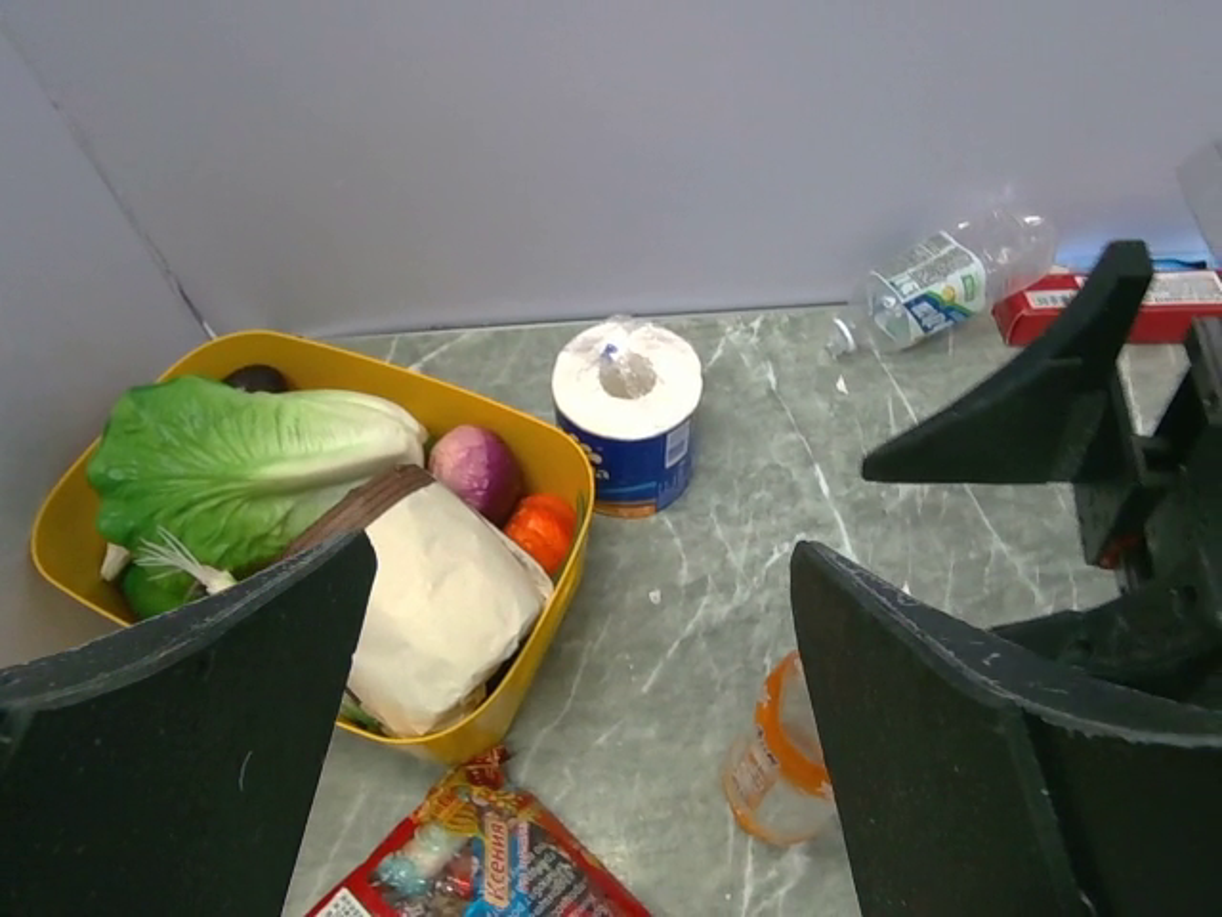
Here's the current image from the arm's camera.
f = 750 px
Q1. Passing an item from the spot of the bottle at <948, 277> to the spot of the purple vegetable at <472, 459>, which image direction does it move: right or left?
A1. Left

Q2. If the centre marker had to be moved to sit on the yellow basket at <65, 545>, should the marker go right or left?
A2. Left

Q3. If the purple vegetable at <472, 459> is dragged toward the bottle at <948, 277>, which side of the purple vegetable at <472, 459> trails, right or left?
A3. Left

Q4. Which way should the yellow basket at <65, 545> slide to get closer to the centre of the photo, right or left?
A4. Right

